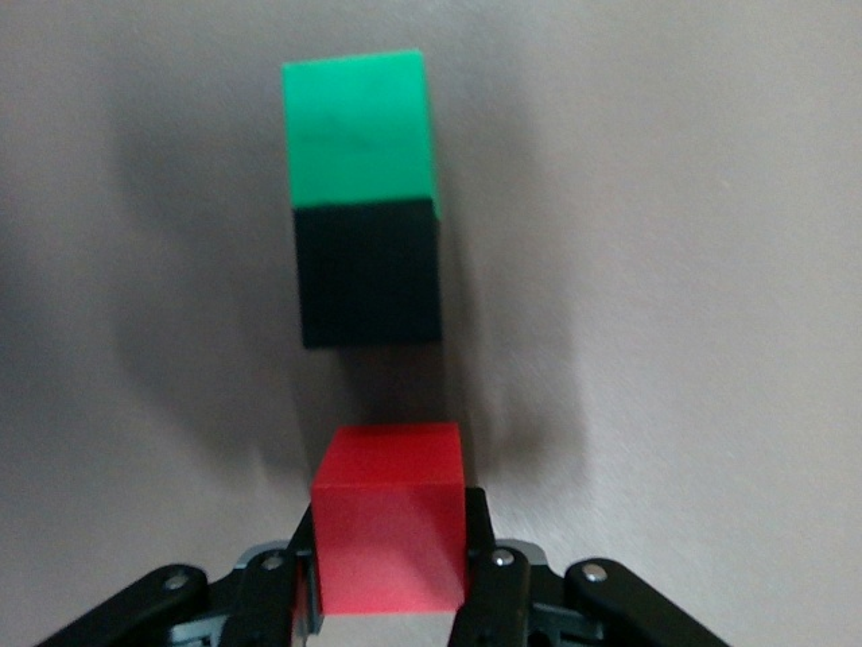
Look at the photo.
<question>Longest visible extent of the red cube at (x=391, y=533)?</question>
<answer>About 5.0 cm.</answer>
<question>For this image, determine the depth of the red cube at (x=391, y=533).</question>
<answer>About 12.0 cm.</answer>
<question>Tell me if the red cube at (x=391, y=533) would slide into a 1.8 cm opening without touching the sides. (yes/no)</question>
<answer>No.</answer>
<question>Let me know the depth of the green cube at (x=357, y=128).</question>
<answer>About 12.5 cm.</answer>
